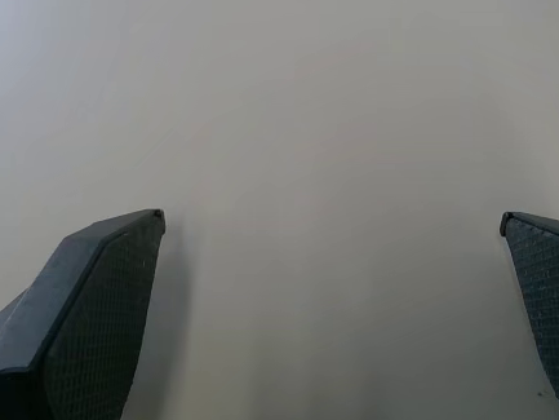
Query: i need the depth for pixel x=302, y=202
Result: 0.118 meters.
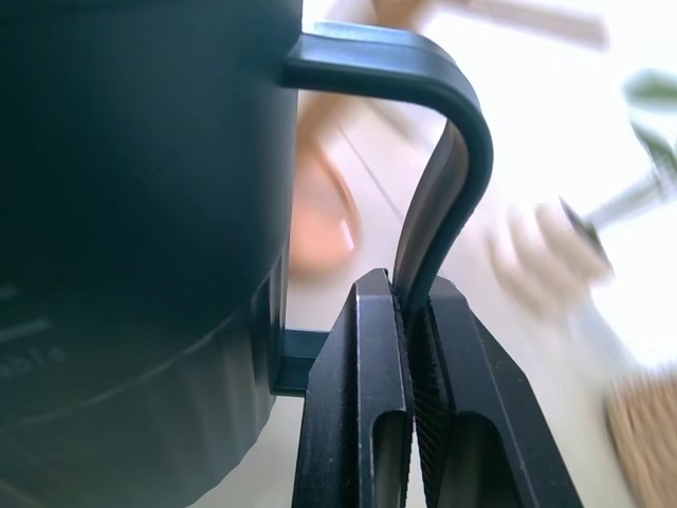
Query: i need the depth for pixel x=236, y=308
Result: 0.071 meters.
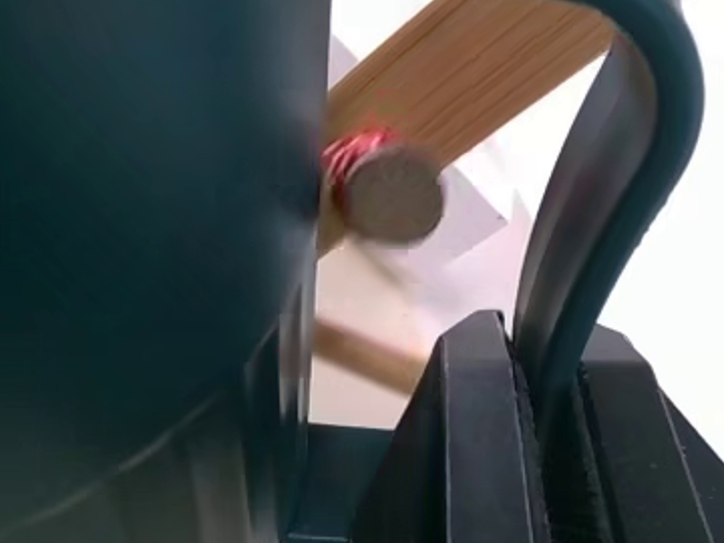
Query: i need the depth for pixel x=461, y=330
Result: 0.082 meters.
